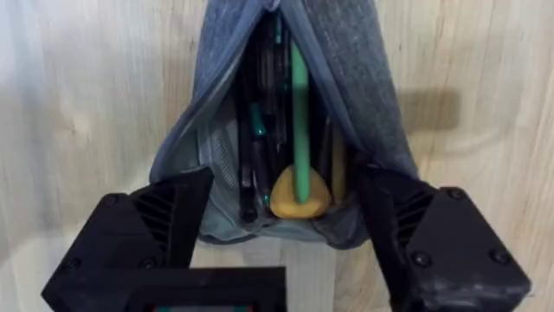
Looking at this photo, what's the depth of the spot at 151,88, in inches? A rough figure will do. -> approximately 9 inches
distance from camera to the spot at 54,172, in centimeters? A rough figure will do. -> approximately 26 centimeters
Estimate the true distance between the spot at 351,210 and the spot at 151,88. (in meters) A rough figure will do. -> approximately 0.17 meters
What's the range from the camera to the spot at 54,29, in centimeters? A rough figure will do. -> approximately 23 centimeters
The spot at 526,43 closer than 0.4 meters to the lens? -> yes
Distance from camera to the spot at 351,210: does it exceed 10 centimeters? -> yes
